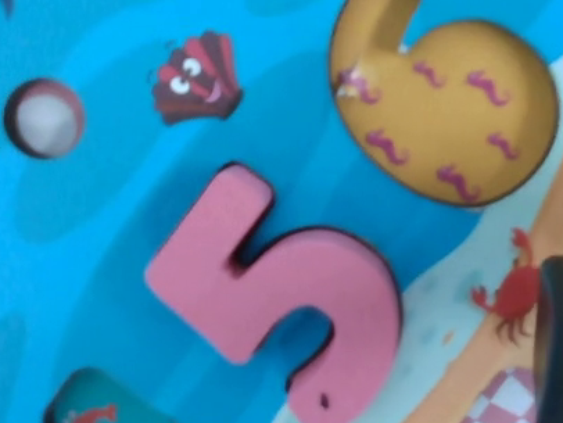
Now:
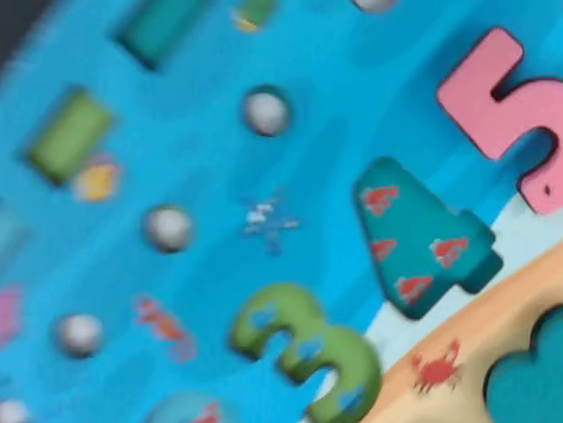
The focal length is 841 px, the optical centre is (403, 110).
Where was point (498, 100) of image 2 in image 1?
[240, 271]
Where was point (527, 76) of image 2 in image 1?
[283, 229]
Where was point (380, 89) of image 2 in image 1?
[74, 269]
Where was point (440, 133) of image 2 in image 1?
[169, 325]
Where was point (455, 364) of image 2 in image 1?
out of view
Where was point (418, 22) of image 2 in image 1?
[118, 168]
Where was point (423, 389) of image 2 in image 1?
out of view
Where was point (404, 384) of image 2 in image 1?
out of view
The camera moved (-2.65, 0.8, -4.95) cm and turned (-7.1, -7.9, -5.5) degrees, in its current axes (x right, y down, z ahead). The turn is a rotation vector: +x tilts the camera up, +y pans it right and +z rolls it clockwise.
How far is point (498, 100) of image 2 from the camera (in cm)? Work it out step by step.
In image 1: (240, 271)
Lens distortion: small
Without the rotation = (240, 271) rotated by (7.1, 7.9, 5.5) degrees = (350, 153)
Shift in x = 350 − 498 = -148 px
Pixels from centre = 350 − 403 = -53 px
Depth = (focal length × move right − pixels from centre × move ahead) ÷ shift = (841 × (-2.65) − (-53) × (-4.95)) ÷ (-148) = (-2228.65 − 262.35) ÷ (-148) = -2491 ÷ (-148) = 16.8 cm
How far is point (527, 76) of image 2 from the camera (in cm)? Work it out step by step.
In image 1: (283, 229)
Lens distortion: small
Without the rotation = (283, 229) rotated by (7.1, 7.9, 5.5) degrees = (395, 117)
Shift in x = 395 − 527 = -132 px
Pixels from centre = 395 − 403 = -8 px
Depth = (focal length × move right − pixels from centre × move ahead) ÷ shift = (841 × (-2.65) − (-8) × (-4.95)) ÷ (-132) = (-2228.65 − 39.6) ÷ (-132) = -2268.25 ÷ (-132) = 17.2 cm
